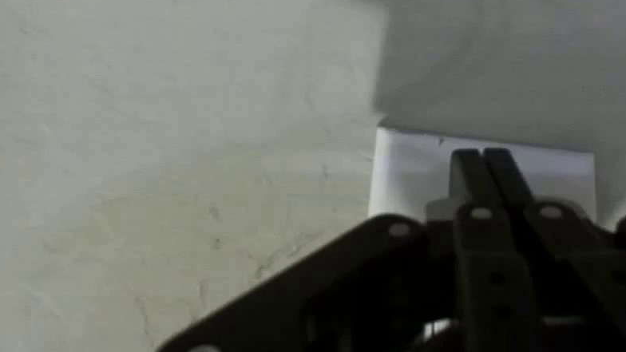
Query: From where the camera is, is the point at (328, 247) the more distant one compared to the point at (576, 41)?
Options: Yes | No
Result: No
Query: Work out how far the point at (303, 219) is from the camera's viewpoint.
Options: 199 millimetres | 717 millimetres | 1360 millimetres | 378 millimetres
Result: 199 millimetres
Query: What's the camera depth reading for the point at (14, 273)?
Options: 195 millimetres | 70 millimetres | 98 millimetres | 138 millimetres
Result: 195 millimetres
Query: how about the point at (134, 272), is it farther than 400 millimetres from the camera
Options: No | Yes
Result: No
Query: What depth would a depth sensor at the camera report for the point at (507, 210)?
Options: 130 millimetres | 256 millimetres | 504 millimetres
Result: 130 millimetres
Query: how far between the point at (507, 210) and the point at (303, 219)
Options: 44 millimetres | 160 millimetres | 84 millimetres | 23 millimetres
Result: 84 millimetres
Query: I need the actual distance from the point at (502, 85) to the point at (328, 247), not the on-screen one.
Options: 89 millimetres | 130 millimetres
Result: 130 millimetres
